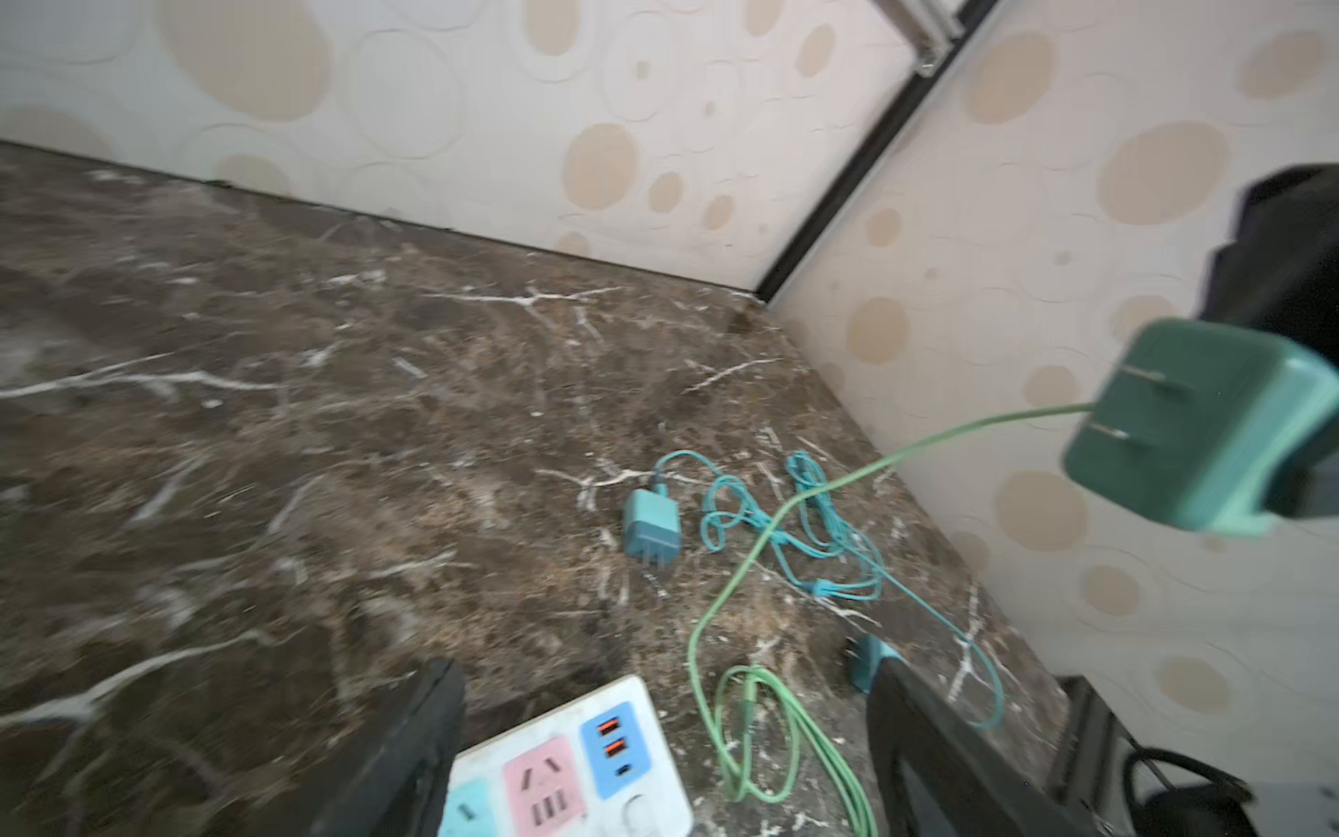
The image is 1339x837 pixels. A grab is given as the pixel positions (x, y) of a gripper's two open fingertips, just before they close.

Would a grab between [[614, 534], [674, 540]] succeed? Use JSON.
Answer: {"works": true}

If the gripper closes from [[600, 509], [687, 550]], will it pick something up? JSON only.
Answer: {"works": true}

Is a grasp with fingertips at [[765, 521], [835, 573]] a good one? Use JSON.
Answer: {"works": false, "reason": "off_balance"}

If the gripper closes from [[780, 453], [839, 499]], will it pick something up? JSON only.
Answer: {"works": true}

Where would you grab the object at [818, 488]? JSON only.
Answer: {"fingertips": [[780, 460], [839, 496]]}

